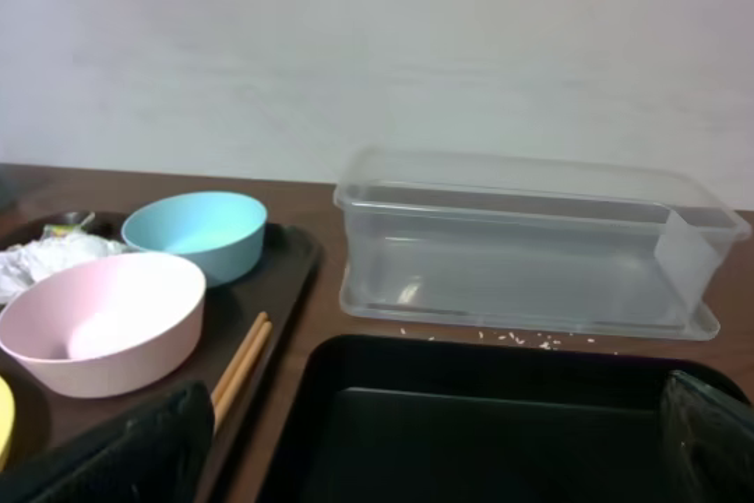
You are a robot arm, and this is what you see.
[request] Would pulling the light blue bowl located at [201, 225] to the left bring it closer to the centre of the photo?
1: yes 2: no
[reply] 2
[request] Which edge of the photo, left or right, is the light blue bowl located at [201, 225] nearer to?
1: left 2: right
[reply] 1
